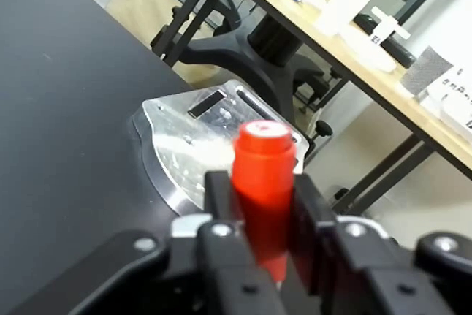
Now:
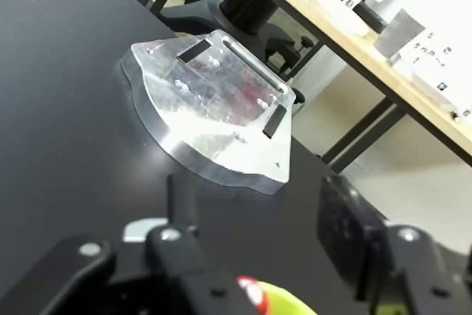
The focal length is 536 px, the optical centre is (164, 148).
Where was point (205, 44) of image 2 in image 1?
[218, 96]
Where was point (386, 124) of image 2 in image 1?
[413, 161]
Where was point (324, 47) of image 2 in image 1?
[349, 82]
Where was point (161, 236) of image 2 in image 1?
on the gripper
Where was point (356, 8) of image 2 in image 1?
[383, 43]
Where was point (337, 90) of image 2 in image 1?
[364, 124]
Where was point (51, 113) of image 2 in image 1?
[60, 174]
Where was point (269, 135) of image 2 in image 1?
hidden
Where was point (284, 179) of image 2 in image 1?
hidden
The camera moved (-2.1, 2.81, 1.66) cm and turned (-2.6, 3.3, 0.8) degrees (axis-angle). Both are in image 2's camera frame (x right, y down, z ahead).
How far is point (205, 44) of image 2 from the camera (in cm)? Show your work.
Match in image 1: (218, 96)
Lens distortion: small
Without the rotation = (218, 96) rotated by (2.6, -3.3, -0.8) degrees = (186, 71)
Parallax in y = 71 - 44 = 27 px
Pixels from centre = 71 - 148 = -77 px
Depth = (focal length * move down - pixels from centre * move ahead) / parallax = (536 * 2.81 - (-77) * 1.66) / 27 = (1506.16 - (-127.82)) / 27 = 1633.98 / 27 = 60.5 cm
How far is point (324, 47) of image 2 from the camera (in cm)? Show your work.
Match in image 1: (349, 82)
Lens distortion: small
Without the rotation = (349, 82) rotated by (2.6, -3.3, -0.8) degrees = (315, 56)
Parallax in x = 315 - 324 = -9 px, too small to triangulate
Estimated depth ≈ 275.7 cm
